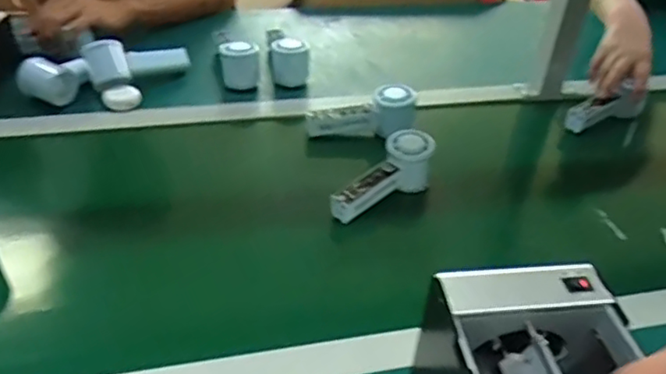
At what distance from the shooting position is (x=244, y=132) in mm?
1032

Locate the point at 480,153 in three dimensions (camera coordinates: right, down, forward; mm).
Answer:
(267, -62, 1120)

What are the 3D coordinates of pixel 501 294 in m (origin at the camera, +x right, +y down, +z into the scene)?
(0.123, 0.078, 0.450)

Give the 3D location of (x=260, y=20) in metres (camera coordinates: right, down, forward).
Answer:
(-0.135, -0.309, 1.145)

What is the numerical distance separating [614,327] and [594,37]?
27.68 inches

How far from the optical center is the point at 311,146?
0.893 m

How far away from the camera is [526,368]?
1.426 feet

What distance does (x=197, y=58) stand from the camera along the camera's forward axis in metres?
0.983

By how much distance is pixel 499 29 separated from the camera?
110.2 cm

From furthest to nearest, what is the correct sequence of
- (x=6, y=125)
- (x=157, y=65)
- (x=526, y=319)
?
(x=157, y=65) → (x=6, y=125) → (x=526, y=319)

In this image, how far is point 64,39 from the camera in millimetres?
952

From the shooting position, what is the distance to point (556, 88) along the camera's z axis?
0.972 meters

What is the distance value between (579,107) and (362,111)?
0.319 m

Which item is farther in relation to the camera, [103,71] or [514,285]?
[103,71]

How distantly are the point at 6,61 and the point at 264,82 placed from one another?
1.215ft

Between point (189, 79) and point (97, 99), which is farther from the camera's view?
point (189, 79)

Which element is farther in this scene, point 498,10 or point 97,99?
point 498,10

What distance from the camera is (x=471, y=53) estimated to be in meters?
1.097

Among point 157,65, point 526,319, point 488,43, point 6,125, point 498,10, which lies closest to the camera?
point 526,319

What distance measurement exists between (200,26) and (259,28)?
10.3 centimetres

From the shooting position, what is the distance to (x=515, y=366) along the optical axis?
445 millimetres

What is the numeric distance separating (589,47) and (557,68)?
91 mm

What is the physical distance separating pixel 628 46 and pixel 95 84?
0.797 meters
